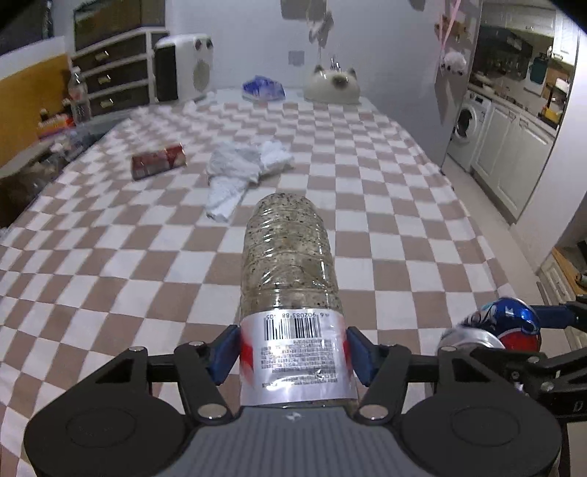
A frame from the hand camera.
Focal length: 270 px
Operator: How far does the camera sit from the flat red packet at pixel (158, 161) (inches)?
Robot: 14.0
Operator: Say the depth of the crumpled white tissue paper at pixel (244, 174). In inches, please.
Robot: 12.9
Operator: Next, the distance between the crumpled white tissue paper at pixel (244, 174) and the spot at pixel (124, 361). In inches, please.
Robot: 11.4
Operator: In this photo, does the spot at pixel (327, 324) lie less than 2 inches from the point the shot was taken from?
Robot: no
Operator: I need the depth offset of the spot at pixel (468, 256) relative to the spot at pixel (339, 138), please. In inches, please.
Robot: -8.0
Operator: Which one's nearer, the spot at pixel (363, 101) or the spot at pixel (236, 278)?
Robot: spot at pixel (236, 278)
